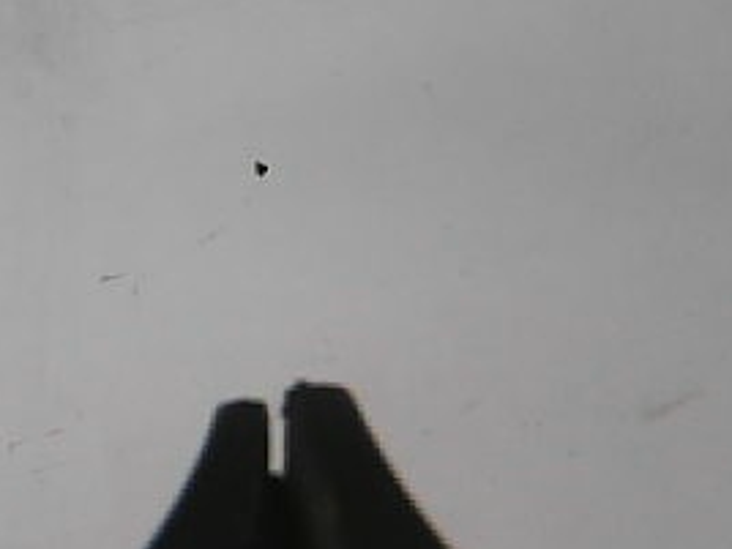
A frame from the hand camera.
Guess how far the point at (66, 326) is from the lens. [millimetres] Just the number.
391
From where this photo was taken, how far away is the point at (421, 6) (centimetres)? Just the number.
44.8
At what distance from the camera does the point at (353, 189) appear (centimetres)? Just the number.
41.1
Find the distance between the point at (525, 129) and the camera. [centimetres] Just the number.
41.9
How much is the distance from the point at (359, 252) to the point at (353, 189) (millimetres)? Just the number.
23
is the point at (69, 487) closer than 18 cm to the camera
no
